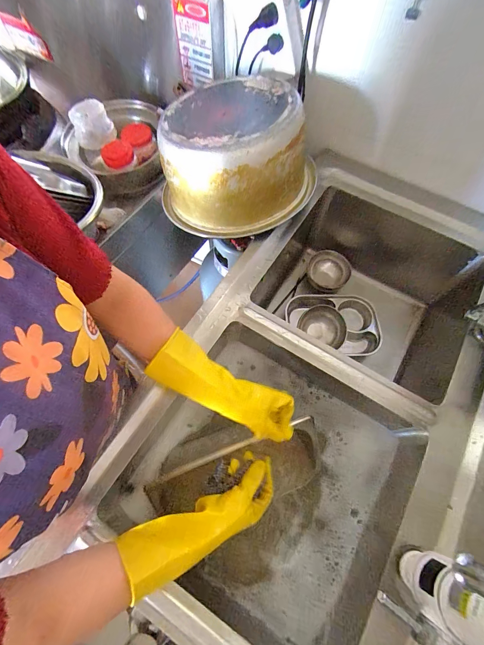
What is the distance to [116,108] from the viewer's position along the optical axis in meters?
0.897

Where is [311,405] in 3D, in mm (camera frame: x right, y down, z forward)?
(156, 191, 639)

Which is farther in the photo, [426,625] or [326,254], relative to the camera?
[326,254]

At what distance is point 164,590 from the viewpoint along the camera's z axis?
0.382 m

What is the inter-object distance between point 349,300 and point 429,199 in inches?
12.33

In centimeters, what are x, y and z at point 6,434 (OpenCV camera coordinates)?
(-17.1, 8.1, 19.5)

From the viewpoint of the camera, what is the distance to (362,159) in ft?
2.520

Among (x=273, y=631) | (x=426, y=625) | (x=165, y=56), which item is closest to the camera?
(x=426, y=625)

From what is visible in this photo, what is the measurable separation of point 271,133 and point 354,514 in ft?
2.393

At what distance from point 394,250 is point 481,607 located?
753mm

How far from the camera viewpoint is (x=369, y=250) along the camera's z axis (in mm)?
874

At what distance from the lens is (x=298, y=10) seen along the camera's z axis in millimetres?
585

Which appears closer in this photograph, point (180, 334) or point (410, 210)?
point (180, 334)

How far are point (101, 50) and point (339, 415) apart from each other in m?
1.373

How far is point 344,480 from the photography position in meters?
0.566

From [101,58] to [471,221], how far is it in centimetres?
126.2

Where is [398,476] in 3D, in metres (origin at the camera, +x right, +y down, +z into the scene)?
(0.303, 0.301, 0.545)

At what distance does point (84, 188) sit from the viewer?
0.695 meters

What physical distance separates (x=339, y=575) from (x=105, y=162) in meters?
1.127

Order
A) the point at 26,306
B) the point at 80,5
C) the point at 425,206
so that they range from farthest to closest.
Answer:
the point at 80,5
the point at 425,206
the point at 26,306

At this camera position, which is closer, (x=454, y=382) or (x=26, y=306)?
(x=26, y=306)

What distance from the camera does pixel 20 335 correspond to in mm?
219

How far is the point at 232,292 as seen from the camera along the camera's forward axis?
625mm
